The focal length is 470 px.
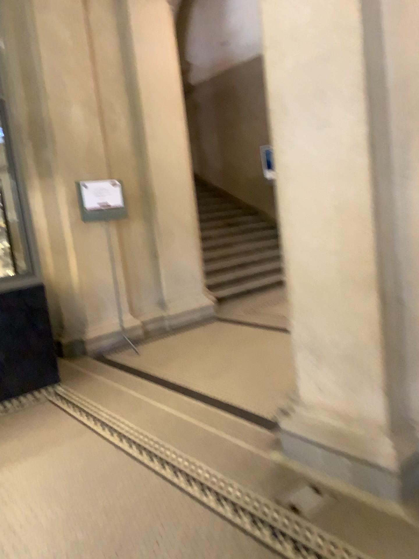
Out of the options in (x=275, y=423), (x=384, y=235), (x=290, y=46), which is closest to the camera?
(x=384, y=235)

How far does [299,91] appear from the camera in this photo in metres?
2.16

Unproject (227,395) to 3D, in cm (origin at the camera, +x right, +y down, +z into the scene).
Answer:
(13, 89, 354)

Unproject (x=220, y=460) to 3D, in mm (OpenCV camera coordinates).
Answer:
(57, 1030, 2637)

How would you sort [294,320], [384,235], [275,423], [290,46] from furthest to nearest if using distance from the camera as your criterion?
1. [275,423]
2. [294,320]
3. [290,46]
4. [384,235]

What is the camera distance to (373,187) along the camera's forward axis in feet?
6.48

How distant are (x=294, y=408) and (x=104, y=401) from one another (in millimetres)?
1771

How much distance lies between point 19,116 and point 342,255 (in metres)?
3.17

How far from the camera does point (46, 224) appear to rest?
489cm

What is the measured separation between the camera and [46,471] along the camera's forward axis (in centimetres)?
275

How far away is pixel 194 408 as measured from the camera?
339cm

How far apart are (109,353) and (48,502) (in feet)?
8.40

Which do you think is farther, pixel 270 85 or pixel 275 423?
pixel 275 423

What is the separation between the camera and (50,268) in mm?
4980

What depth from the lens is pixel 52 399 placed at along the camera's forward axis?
12.8ft

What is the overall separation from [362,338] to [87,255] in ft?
11.5

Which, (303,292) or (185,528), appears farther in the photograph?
(303,292)

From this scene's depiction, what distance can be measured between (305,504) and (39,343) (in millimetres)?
2775

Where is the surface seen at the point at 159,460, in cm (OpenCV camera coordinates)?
(-30, 106, 272)

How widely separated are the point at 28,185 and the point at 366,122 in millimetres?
3137

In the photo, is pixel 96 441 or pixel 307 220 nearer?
pixel 307 220

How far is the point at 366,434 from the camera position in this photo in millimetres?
2201

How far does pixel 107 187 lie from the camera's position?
478 centimetres
